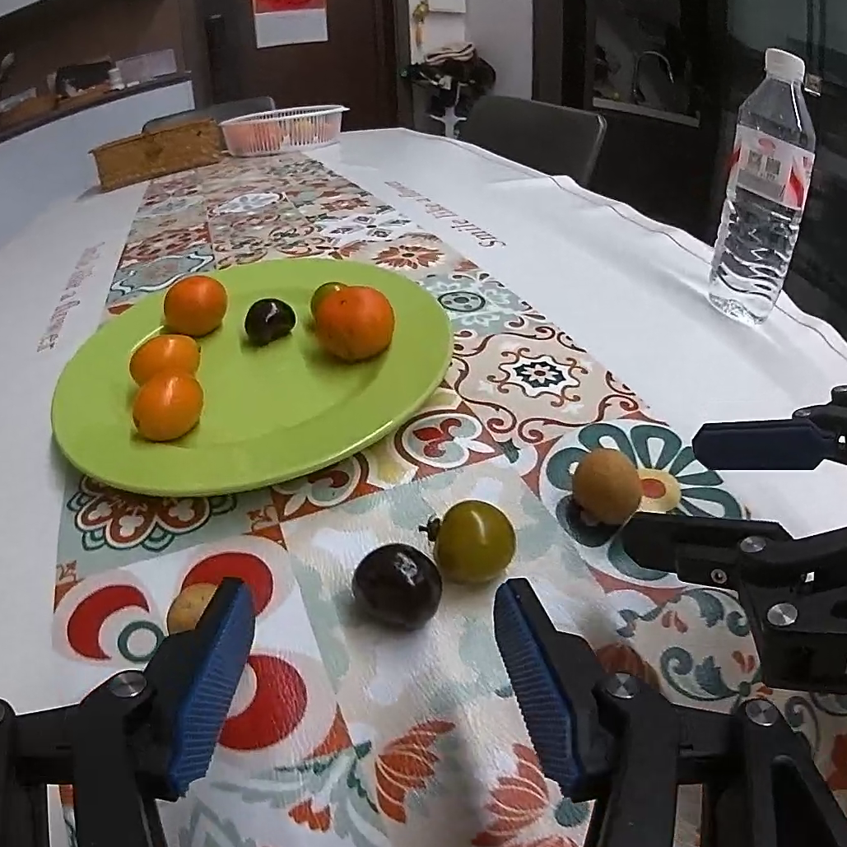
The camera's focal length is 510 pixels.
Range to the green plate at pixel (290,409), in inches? 9
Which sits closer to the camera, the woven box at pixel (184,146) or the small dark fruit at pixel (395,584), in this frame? small dark fruit
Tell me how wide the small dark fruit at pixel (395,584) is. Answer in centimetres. 3
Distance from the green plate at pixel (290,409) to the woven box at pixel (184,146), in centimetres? 87
